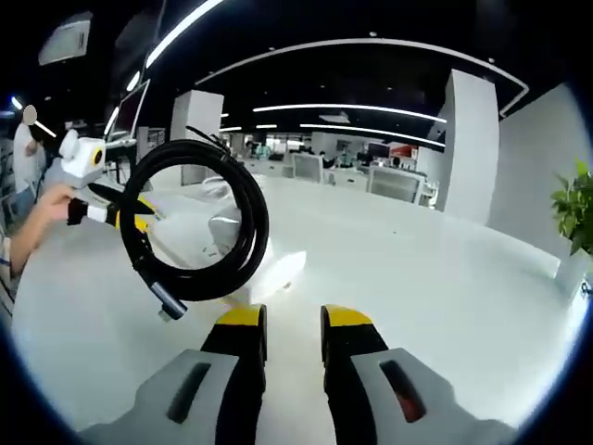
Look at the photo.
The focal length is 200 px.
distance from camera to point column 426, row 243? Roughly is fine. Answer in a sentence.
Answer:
It's roughly 13 in from the lens.
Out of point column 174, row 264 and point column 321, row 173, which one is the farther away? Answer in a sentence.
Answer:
The more distant is point column 321, row 173.
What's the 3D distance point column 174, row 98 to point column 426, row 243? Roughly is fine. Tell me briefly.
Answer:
About 231 in, straight-line.
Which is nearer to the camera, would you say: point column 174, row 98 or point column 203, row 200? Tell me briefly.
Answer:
Point column 203, row 200, I think.
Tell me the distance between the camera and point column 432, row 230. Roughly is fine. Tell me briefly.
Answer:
Roughly 17 in from the viewpoint.
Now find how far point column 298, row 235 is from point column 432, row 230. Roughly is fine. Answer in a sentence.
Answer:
That's roughly 15 in.
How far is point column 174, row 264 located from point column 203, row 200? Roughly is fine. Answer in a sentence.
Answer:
That's roughly 12 in.
